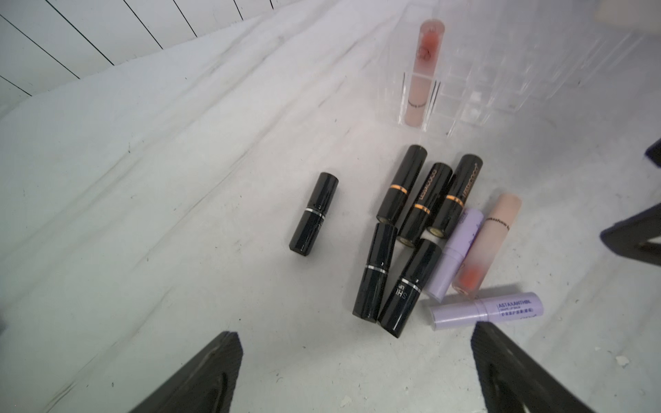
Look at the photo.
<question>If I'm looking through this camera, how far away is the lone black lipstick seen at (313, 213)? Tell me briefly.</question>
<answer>About 0.21 meters from the camera.</answer>
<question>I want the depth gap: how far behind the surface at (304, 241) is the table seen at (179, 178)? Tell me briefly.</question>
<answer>Close to 0.05 meters.</answer>
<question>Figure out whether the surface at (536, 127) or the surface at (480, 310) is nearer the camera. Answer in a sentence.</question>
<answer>It's the surface at (480, 310).</answer>
